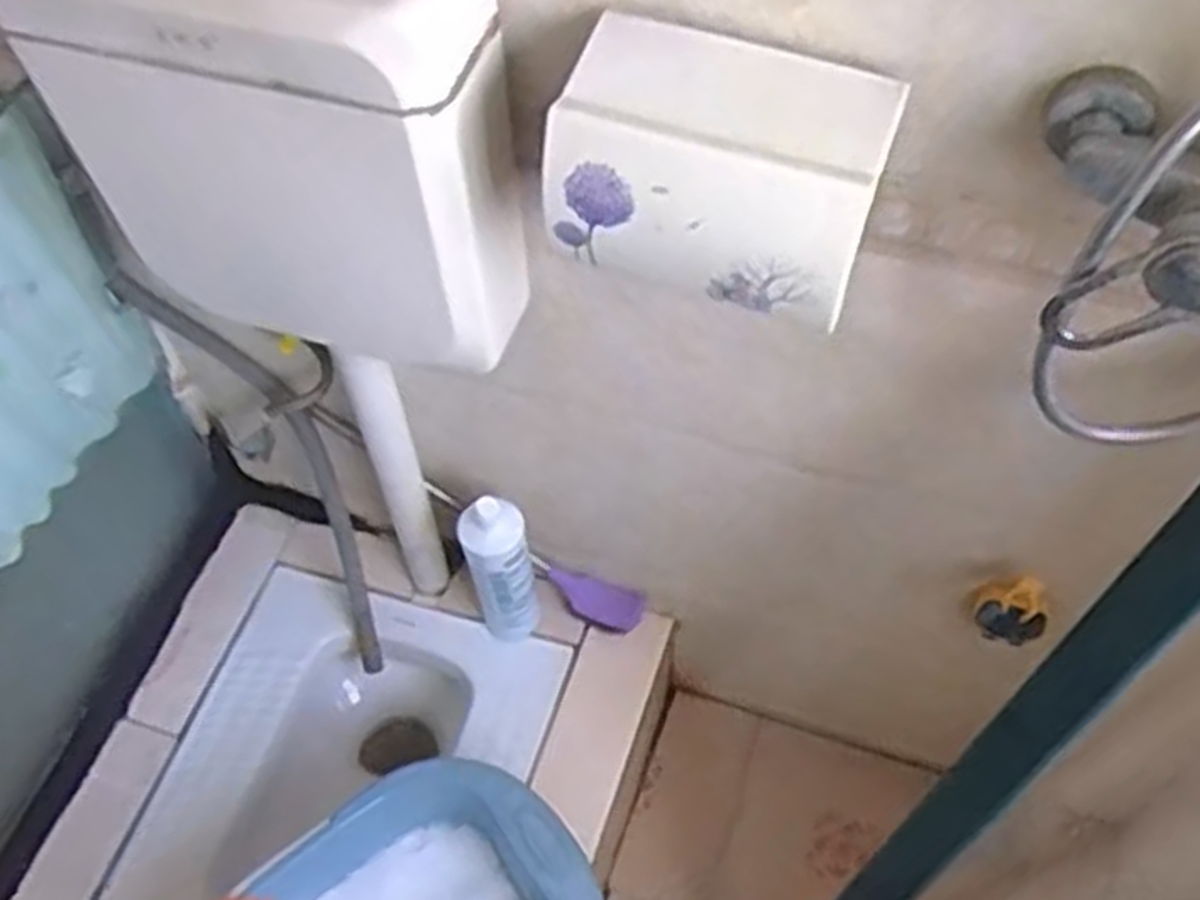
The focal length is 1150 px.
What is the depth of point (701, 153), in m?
0.695
